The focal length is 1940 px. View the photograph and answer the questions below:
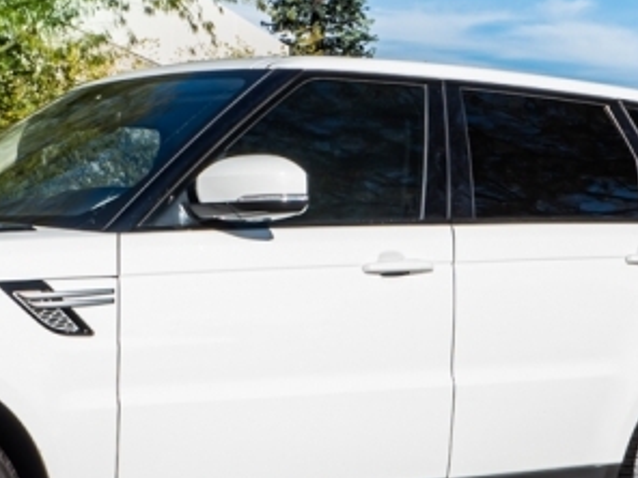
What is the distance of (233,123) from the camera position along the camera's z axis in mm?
6391

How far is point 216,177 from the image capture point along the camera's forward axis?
5.99 m

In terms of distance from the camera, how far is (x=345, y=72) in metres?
6.84

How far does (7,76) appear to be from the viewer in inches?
983

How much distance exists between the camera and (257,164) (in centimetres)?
600

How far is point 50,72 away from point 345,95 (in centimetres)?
1913

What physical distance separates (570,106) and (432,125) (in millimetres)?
791

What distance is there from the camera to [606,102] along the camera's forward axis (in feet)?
25.1

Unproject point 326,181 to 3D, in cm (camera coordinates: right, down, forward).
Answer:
(2, -19, 659)

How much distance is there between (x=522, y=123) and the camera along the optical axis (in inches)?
288

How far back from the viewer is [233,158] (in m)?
6.12

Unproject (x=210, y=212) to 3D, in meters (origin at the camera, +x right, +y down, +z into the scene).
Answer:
(-0.34, -0.09, 6.11)

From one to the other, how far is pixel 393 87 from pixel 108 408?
1.76 m

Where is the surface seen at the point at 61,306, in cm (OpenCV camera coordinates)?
(-78, 20, 581)

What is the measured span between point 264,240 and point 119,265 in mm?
535

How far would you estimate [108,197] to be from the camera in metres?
6.17

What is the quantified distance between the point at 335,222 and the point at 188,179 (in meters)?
0.57

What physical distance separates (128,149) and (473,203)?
49.7 inches
